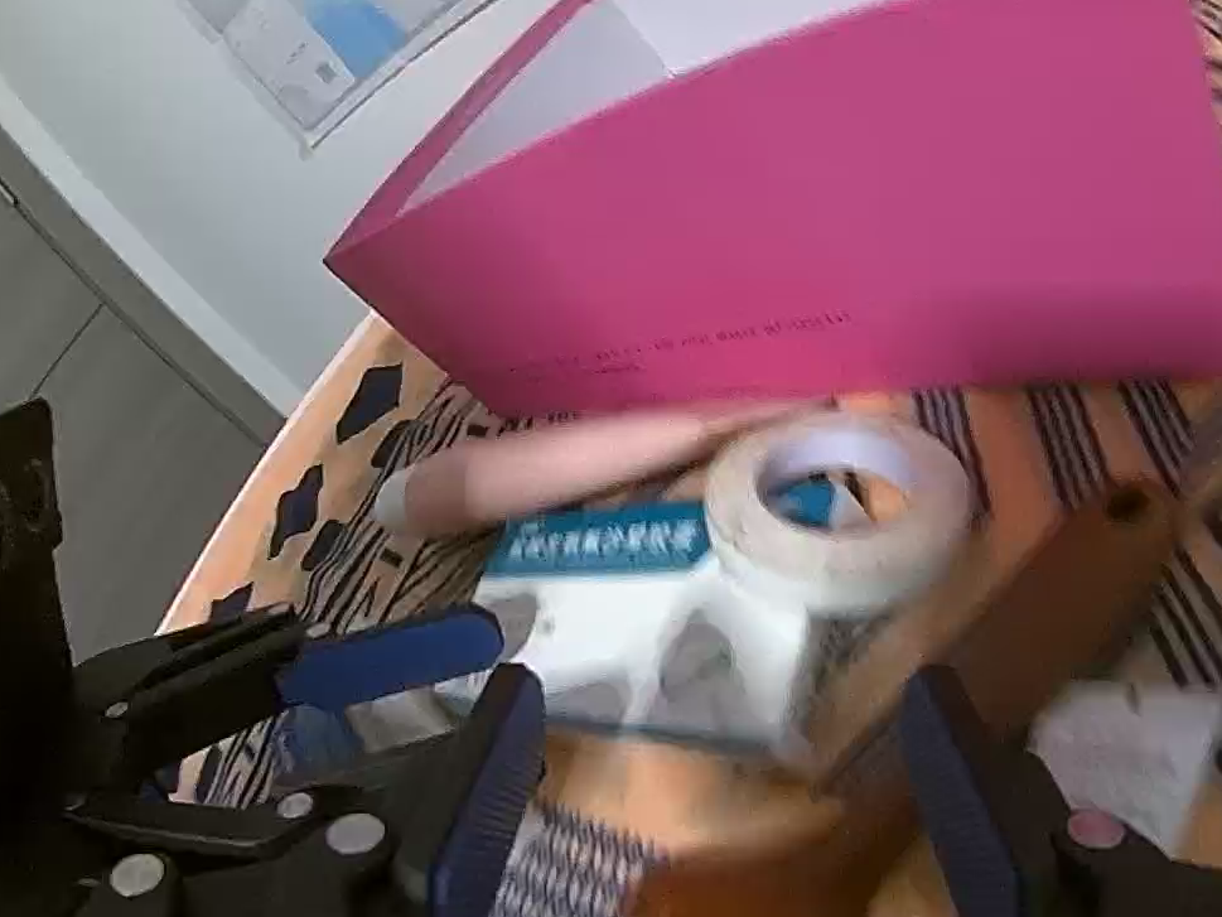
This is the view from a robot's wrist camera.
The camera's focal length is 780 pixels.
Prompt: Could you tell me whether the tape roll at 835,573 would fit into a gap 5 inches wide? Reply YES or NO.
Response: YES

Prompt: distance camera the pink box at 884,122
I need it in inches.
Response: roughly 5.2 inches

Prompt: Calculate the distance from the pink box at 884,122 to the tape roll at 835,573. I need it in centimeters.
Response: roughly 8.9 centimeters

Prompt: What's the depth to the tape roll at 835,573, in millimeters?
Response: roughly 155 millimeters

